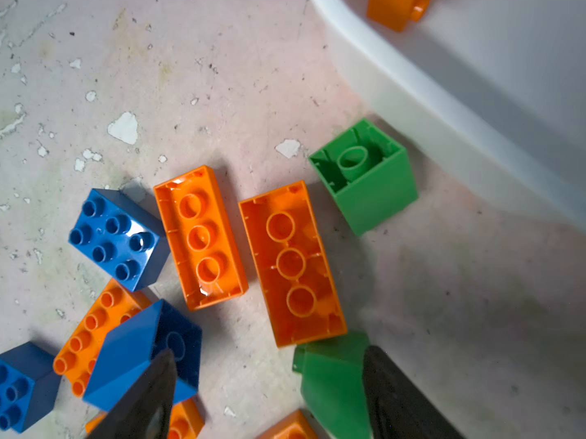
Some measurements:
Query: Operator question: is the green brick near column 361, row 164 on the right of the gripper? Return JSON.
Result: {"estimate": true}
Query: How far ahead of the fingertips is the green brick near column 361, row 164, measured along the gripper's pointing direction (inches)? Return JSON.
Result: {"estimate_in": 1.9}
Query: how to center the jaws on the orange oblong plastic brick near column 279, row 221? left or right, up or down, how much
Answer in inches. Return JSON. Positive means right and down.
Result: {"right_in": 0.3, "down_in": -0.9}
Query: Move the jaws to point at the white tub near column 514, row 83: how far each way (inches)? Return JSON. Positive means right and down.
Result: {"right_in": 4.3, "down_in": -3.0}
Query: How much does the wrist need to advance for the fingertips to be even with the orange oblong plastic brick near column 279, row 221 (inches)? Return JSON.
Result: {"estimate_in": 2.0}
